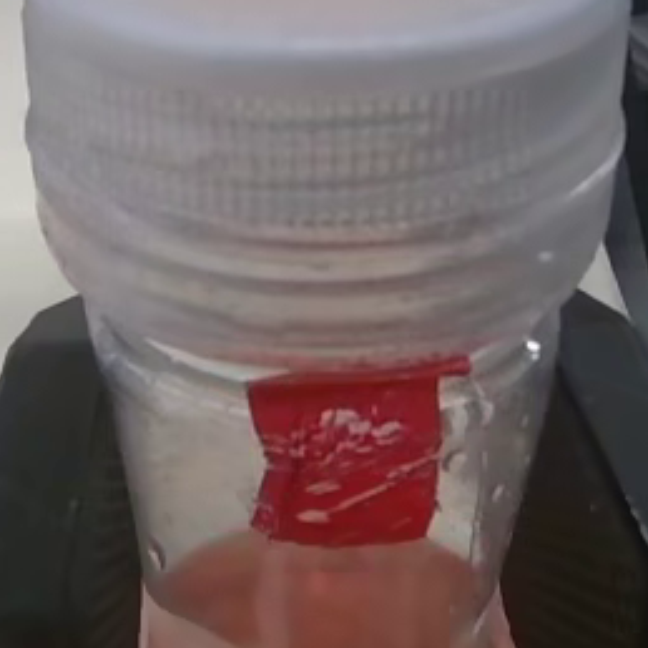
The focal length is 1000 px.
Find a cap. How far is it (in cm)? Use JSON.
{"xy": [234, 154], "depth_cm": 5.3}
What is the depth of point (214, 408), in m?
0.062
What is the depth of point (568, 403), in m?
0.066
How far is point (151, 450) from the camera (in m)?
0.067
